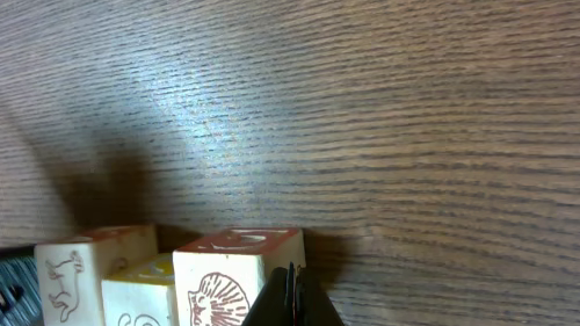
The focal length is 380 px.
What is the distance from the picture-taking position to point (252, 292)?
0.10 m

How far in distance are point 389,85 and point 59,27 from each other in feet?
0.47

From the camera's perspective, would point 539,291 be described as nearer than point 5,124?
Yes

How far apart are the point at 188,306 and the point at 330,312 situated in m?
0.05

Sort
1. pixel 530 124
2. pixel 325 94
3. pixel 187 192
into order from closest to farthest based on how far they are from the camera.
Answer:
pixel 530 124 < pixel 325 94 < pixel 187 192

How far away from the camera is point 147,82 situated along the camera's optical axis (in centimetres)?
14.4

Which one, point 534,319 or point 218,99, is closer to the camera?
point 534,319

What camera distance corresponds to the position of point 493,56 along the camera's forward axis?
0.321 feet

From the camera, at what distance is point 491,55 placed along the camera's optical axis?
9.8 cm

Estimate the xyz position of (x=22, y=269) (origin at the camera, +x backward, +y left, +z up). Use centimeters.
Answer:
(-13.5, 9.5, -3.8)

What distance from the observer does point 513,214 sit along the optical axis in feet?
0.33

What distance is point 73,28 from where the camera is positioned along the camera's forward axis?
15.8 centimetres

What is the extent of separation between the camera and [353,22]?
0.11m

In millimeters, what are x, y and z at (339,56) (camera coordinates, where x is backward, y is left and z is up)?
(-114, -15, 33)

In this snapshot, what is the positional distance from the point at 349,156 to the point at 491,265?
0.05 metres

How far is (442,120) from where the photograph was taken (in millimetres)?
104

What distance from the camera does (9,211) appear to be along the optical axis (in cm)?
18.4

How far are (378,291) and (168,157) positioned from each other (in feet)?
0.29

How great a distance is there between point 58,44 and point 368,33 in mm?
136

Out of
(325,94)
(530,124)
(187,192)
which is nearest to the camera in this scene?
(530,124)

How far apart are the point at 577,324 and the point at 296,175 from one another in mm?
84

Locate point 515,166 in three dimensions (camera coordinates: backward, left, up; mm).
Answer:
(-98, -59, -1)

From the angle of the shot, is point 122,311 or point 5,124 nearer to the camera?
point 122,311
